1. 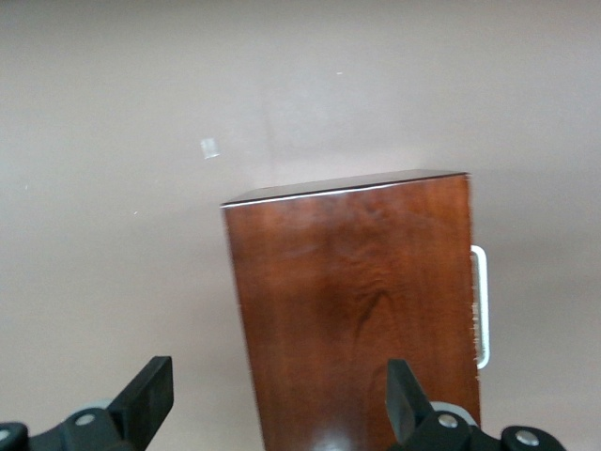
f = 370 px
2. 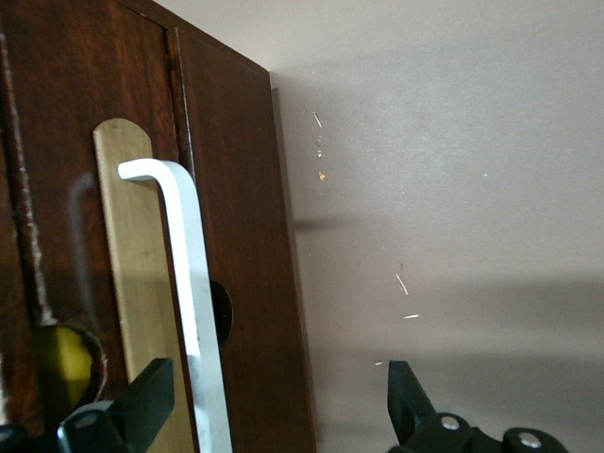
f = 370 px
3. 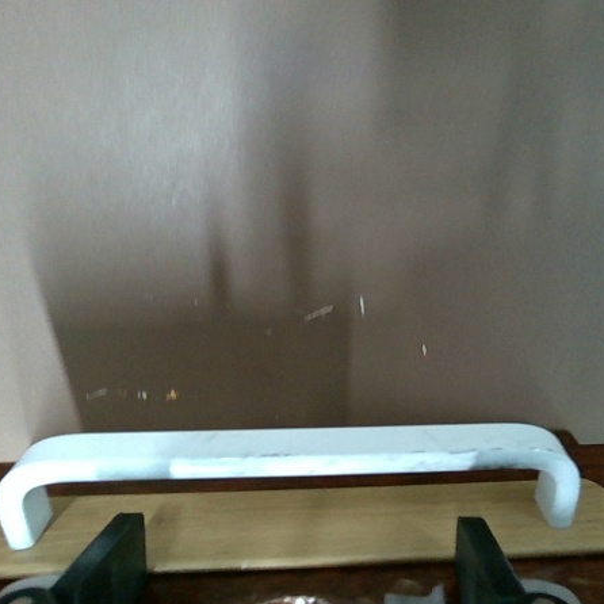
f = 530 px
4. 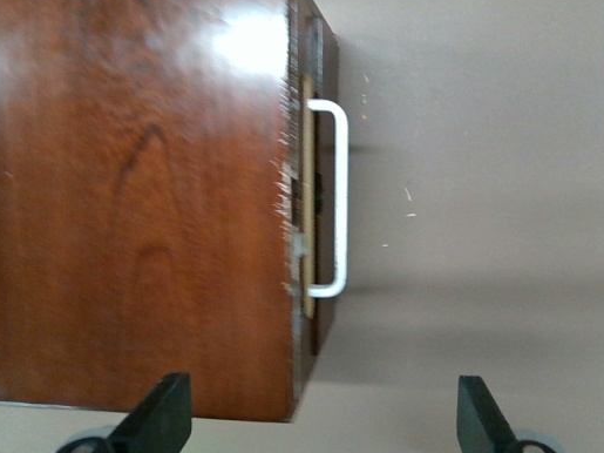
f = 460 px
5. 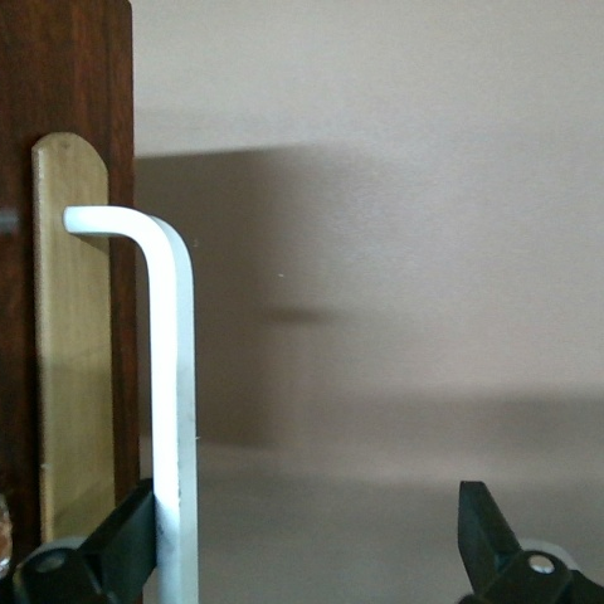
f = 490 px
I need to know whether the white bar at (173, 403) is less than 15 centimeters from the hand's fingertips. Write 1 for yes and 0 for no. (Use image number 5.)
1
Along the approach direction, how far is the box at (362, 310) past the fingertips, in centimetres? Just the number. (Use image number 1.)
22.7
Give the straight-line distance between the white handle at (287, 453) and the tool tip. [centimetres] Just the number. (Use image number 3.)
2.4
